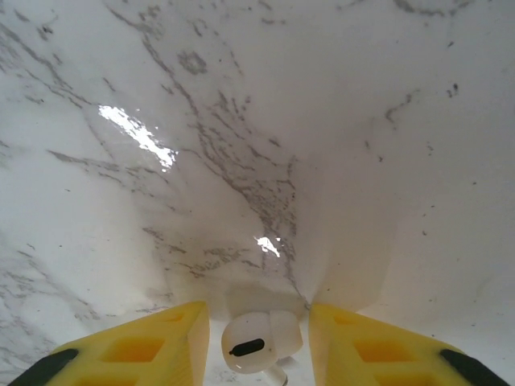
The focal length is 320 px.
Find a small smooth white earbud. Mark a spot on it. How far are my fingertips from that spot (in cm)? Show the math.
Where the fingertips would meet: at (262, 312), depth ≈ 9.4 cm
Small smooth white earbud: at (258, 339), depth ≈ 8.2 cm
Ahead = object depth − fingertip depth = 8.2 − 9.4 = -1.2 cm
Right of the fingertips ≈ -0.1 cm
Down from the fingertips ≈ 0.3 cm
Distance = √(ahead² + right² + down²) = √((-1.2)² + (-0.1)² + 0.3²) = 1.2 cm
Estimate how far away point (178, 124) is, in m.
0.068
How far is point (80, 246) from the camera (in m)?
0.087
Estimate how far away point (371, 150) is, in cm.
6.7
